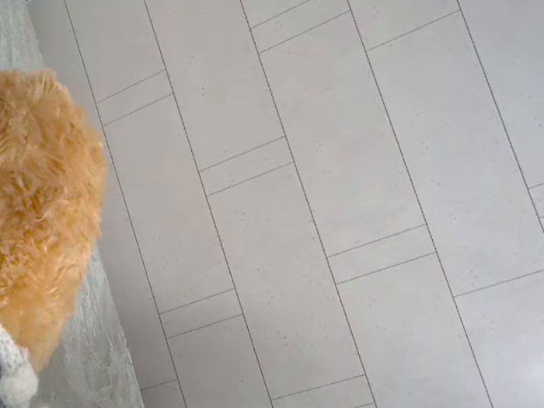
How far is pixel column 368, row 34 from where the picture was taken? Round it. Write numbers in words.
Answer: Eighty-four centimetres.
Between pixel column 343, row 116 and pixel column 93, row 197, which is nearer the lens?
Answer: Pixel column 93, row 197.
please estimate depth for pixel column 335, row 74
Round it. Write numbers in words.
Answer: Eighty-four centimetres.
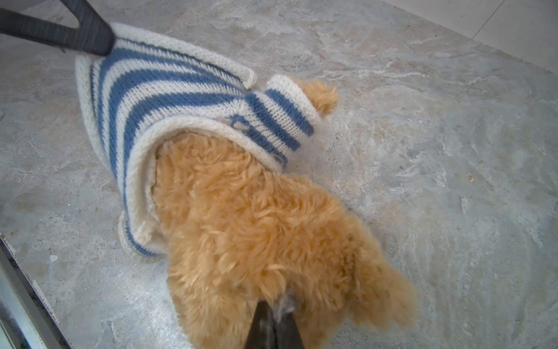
How far is pixel column 153, row 158 from where the picture was taken? Round it. Write numbers in words.
Answer: Eleven centimetres.
Between pixel column 356, row 258 and pixel column 167, row 321, which is nearer the lens?
Answer: Pixel column 356, row 258.
please estimate depth for pixel column 168, row 213
Round it. Write numbers in words.
Answer: Eleven centimetres.
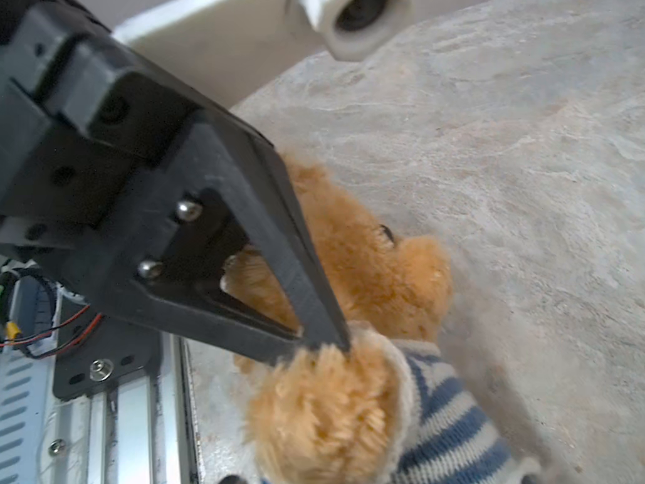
How far is pixel column 541, row 209 from where the picture was taken? Round it. Write numbers in words.
Answer: Thirty-four centimetres.
Between pixel column 267, row 45 and pixel column 606, row 271, which is nearer the lens?
Answer: Pixel column 267, row 45.
please estimate depth for pixel column 170, row 375
Round it. Write numbers in words.
Answer: Thirty-two centimetres.
